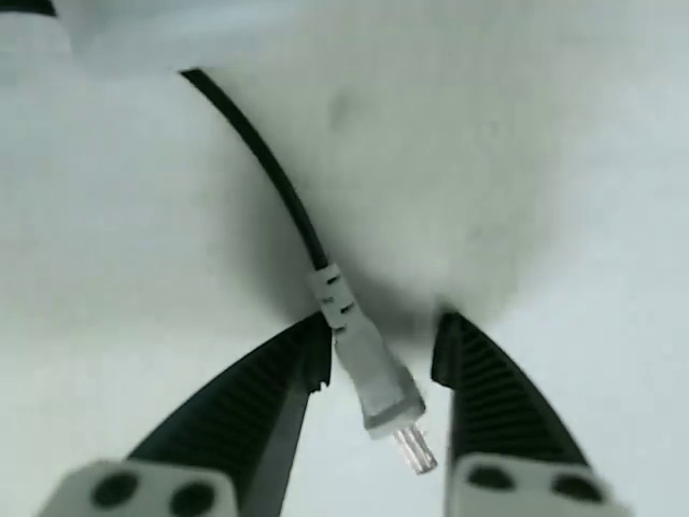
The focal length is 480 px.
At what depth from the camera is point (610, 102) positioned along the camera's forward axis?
0.315 ft

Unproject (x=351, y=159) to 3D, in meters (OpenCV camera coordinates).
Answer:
(-0.001, -0.021, 0.101)

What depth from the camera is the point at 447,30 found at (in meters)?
0.090

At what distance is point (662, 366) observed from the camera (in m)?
0.128

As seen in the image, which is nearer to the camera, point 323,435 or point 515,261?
point 515,261

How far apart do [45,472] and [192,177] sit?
0.105 metres

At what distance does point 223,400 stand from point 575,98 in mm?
91

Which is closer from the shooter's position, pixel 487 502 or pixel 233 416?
pixel 487 502

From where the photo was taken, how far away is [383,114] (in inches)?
3.80

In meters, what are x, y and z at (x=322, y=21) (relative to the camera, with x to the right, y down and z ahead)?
(-0.006, -0.043, 0.089)

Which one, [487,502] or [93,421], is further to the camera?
[93,421]

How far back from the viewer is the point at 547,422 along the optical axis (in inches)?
3.43

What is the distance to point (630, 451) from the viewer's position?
0.143 meters

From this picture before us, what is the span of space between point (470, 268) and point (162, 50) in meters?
0.078

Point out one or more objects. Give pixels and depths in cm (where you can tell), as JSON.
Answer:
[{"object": "metal prongs", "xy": [416, 452]}, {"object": "small grey two-prong plug", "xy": [367, 377], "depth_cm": 11.5}, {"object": "white table", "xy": [560, 161], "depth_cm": 10.2}]

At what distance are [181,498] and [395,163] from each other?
2.80 inches

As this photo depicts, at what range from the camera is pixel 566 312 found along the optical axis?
0.392 feet

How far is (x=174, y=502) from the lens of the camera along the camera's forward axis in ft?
0.228
